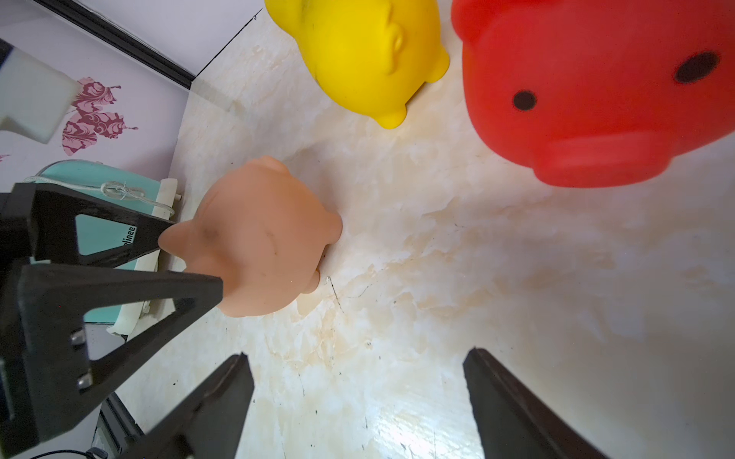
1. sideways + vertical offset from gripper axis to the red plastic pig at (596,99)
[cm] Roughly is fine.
Shift 8 centimetres right and 8 centimetres up.
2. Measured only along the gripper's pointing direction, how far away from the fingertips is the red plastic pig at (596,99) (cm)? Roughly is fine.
About 3 centimetres along the axis.
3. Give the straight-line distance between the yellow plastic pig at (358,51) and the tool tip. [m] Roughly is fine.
Distance is 0.17 metres.
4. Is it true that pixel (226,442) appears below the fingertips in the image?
Yes.
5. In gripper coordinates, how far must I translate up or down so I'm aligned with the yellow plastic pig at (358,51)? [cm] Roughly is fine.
The gripper should go 10 centimetres up.
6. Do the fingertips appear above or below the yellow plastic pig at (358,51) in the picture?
In the picture, the fingertips are below the yellow plastic pig at (358,51).
